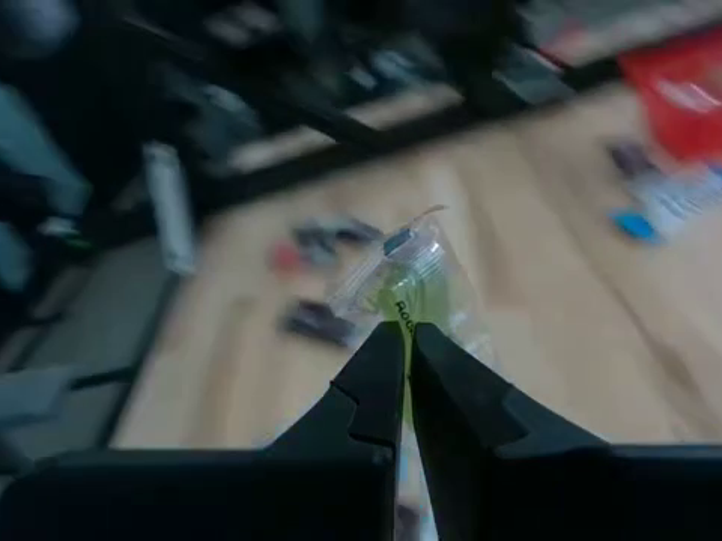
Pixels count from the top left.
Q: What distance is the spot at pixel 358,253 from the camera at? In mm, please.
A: Around 455 mm
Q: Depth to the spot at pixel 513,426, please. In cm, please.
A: Around 6.3 cm
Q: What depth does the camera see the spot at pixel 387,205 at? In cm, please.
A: Around 50.4 cm
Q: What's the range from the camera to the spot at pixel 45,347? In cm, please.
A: Around 237.9 cm
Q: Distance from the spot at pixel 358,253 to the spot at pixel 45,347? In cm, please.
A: Around 248.4 cm
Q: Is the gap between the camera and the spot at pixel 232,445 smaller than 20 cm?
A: No
